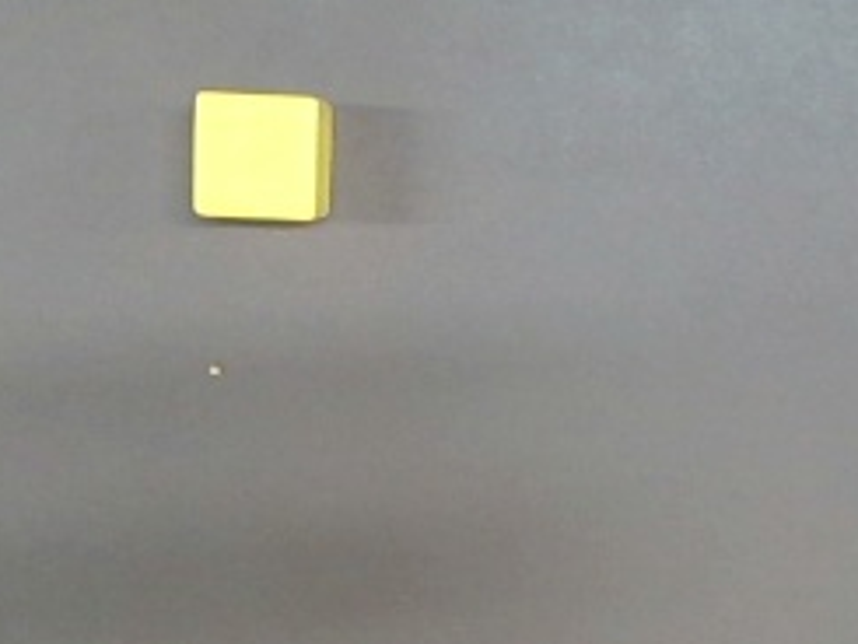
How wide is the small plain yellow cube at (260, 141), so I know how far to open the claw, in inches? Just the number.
2.1
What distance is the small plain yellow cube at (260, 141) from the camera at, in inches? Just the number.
21.3
